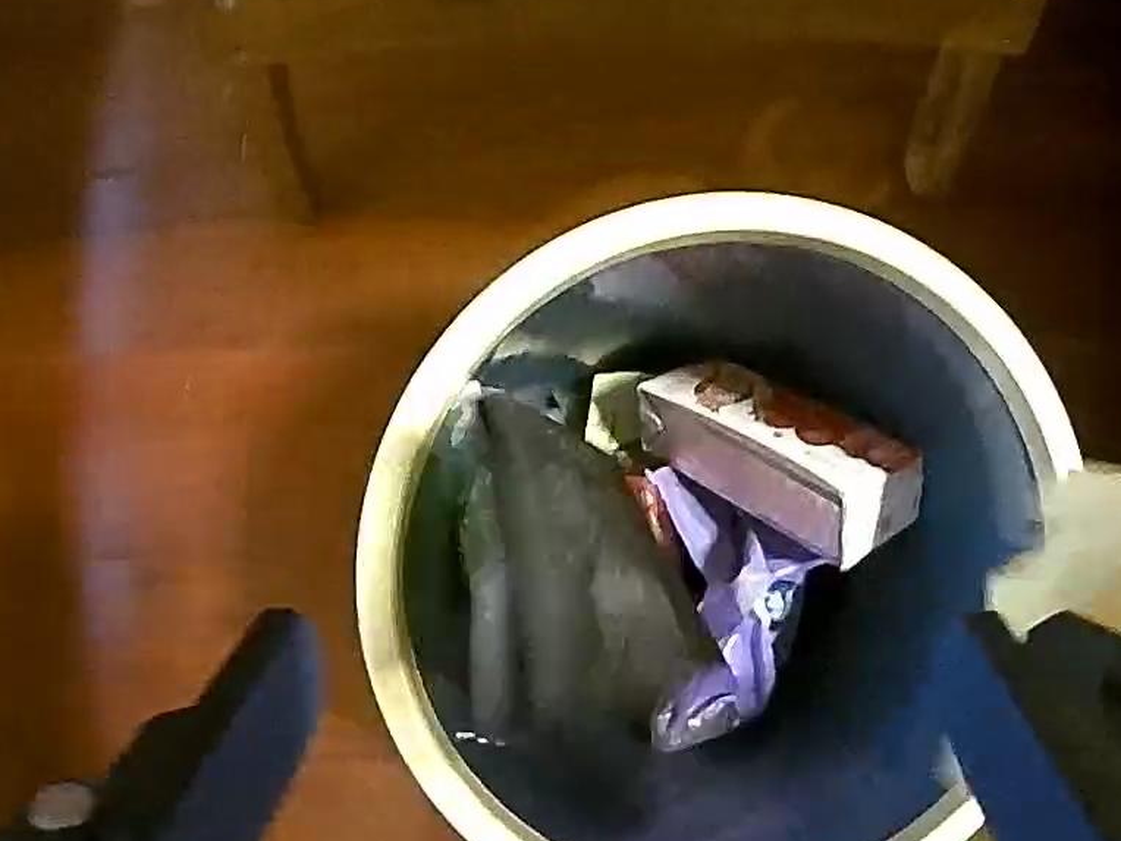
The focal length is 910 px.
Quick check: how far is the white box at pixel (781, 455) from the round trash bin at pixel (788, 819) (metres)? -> About 0.143 metres apart.
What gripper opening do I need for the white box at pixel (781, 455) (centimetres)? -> Just about 5.4 centimetres.
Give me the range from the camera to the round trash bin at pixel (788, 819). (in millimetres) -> Estimated at 309 millimetres.
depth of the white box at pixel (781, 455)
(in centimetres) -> I'd estimate 35.4 centimetres.
